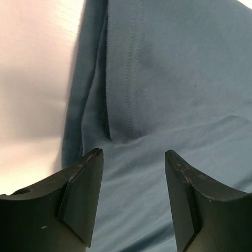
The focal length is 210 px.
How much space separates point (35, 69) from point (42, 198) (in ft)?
0.294

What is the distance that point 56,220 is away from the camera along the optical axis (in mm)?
68

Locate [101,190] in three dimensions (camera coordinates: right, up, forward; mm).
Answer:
(-22, -59, 190)

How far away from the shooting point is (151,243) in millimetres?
280

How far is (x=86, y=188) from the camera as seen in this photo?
10.1 cm

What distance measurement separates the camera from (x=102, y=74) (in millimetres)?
142

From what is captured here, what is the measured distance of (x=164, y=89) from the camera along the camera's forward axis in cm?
16.5

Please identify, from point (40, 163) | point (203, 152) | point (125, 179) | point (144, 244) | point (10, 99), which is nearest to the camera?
point (10, 99)

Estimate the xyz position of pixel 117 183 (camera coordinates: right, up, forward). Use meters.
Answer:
(-0.007, -0.054, 0.195)

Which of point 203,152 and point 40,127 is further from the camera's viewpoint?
point 203,152

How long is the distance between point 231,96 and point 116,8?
13.4 cm

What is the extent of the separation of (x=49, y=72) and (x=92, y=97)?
3.2 cm

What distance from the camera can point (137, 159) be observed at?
18.9 cm

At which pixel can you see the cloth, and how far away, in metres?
(133, 154), 0.184 metres

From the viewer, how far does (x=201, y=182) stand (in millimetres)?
81

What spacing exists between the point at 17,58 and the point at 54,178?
0.074 metres

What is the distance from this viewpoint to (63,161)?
0.541 feet
